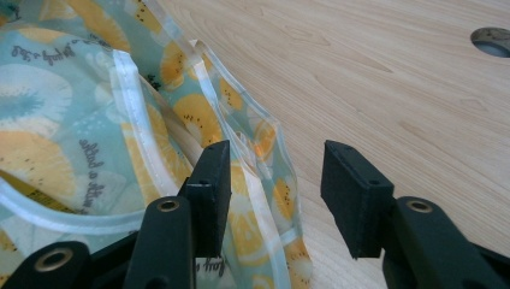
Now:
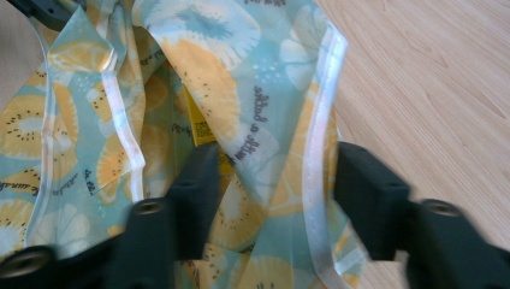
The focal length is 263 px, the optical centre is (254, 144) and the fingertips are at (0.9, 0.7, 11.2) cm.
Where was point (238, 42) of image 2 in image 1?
[50, 109]
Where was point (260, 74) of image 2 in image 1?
[82, 128]
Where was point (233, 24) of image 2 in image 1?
[43, 92]
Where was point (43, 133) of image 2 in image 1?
out of view
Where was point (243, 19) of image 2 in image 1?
[52, 83]
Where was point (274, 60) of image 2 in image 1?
[93, 110]
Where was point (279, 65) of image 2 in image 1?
[99, 112]
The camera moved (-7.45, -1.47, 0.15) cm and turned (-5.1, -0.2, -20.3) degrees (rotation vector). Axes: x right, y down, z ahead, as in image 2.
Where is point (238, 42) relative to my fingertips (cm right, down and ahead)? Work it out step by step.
Match in image 1: (50, 109)
Lens distortion: small
Corrected for the turn = (50, 109) rotated by (5.1, 0.2, 20.3) degrees = (75, 15)
Disparity in x = 75 - 238 = -163 px
Pixels from centre = 75 - 254 = -179 px
Depth = (focal length × move right - pixels from centre × move ahead) / disparity = (263 × (-7.45) - (-179) × 0.15) / (-163) = (-1959.35 - (-26.85)) / (-163) = -1932.5 / (-163) = 11.9 cm
Right of the camera = (x - centre x) × depth / focal length = (238 - 254) × 11.9 / 263 = -0.7 cm
Down from the camera = (y - centre y) × depth / focal length = (42 - 144) × 11.9 / 263 = -4.6 cm
From the fingertips = (right, down, depth) - fingertips = (-0.7, -4.6, 11.9) - (0.9, 0.7, 11.2) = (-1.6, -5.3, 0.7) cm
Would closing now pinch that exact spot? no
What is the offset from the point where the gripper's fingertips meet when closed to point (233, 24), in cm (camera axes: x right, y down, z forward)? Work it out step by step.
Match in image 1: (43, 92)
Lens distortion: small
Corrected for the turn = (43, 92) rotated by (5.1, 0.2, 20.3) degrees = (74, -5)
Disparity in x = 74 - 233 = -159 px
Pixels from centre = 74 - 254 = -180 px
Depth = (focal length × move right - pixels from centre × move ahead) / disparity = (263 × (-7.45) - (-180) × 0.15) / (-159) = (-1959.35 - (-27)) / (-159) = -1932.35 / (-159) = 12.2 cm
Right of the camera = (x - centre x) × depth / focal length = (233 - 254) × 12.2 / 263 = -1.0 cm
Down from the camera = (y - centre y) × depth / focal length = (24 - 144) × 12.2 / 263 = -5.6 cm
From the fingertips = (right, down, depth) - fingertips = (-1.0, -5.6, 12.2) - (0.9, 0.7, 11.2) = (-1.9, -6.3, 1.0) cm
Would closing now pinch that exact spot? no
